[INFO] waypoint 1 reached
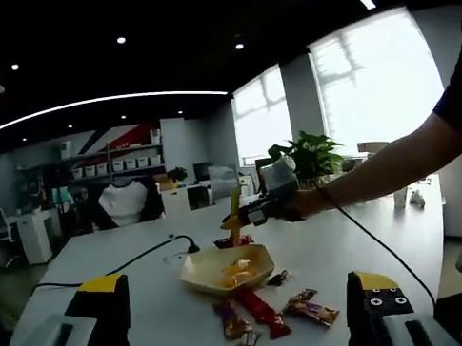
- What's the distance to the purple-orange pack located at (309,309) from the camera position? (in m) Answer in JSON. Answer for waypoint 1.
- {"estimate_m": 0.23}
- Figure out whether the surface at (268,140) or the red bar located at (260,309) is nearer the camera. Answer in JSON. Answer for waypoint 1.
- {"estimate": "red bar located at (260,309)"}
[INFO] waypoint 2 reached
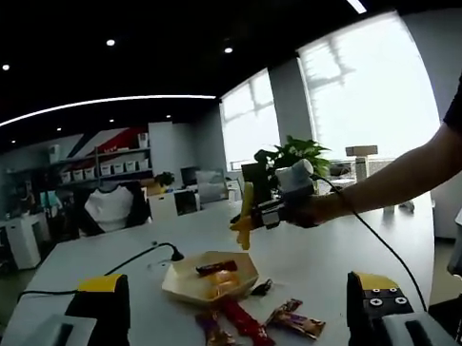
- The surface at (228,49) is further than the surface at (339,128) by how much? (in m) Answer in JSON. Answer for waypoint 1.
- {"estimate_m": 0.61}
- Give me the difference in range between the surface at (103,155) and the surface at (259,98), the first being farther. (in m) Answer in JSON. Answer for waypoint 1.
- {"estimate_m": 0.70}
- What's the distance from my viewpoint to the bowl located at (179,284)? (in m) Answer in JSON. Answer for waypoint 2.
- {"estimate_m": 0.38}
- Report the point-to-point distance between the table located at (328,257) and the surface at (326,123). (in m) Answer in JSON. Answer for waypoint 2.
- {"estimate_m": 2.36}
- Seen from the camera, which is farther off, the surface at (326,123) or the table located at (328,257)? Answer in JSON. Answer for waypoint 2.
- {"estimate": "surface at (326,123)"}
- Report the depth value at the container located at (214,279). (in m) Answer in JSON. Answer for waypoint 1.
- {"estimate_m": 0.38}
